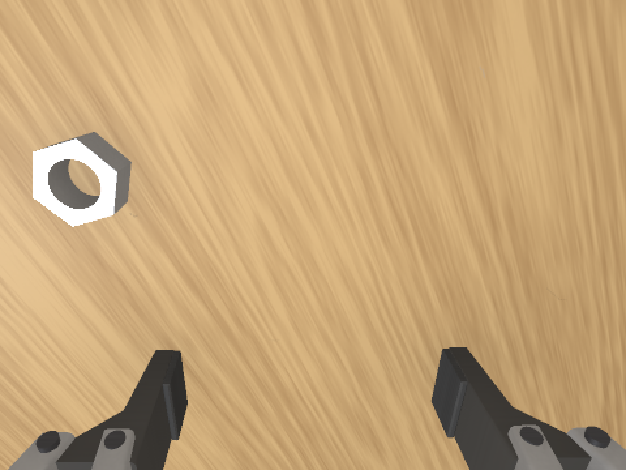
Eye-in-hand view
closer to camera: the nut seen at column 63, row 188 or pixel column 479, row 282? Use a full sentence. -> Of the nut seen at column 63, row 188 and pixel column 479, row 282, the lower depth value goes to the nut seen at column 63, row 188.
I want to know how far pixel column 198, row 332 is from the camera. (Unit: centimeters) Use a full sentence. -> The estimated depth of pixel column 198, row 332 from the camera is 12.1 cm.
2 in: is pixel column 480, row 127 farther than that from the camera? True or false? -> True
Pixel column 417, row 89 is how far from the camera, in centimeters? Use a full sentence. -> The depth of pixel column 417, row 89 is 9.7 cm.
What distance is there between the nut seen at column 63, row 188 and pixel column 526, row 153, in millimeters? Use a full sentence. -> A straight line from the nut seen at column 63, row 188 to pixel column 526, row 153 would be 119 mm long.
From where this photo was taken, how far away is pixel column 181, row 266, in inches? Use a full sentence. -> The depth of pixel column 181, row 266 is 4.4 in.
